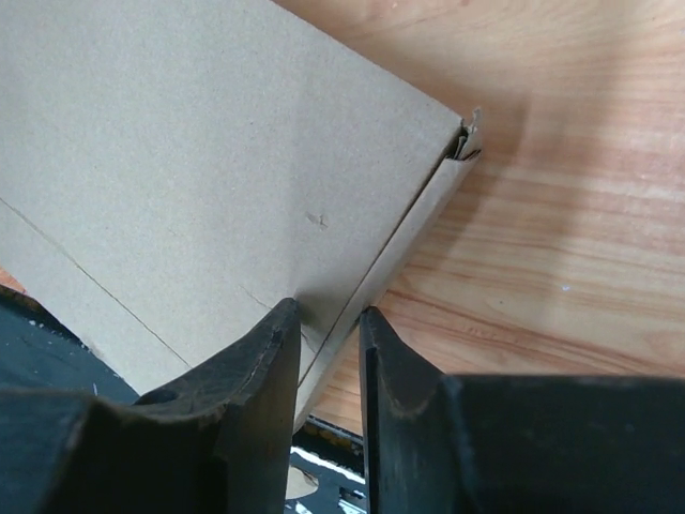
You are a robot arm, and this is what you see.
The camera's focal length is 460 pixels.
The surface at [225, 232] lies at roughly 15 centimeters from the camera.
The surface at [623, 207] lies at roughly 13 centimeters from the camera.
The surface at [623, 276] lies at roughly 13 centimeters from the camera.
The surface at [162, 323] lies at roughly 18 centimeters from the camera.
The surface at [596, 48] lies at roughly 12 centimeters from the camera.
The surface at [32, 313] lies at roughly 29 centimeters from the camera.
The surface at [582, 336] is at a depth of 14 centimeters.
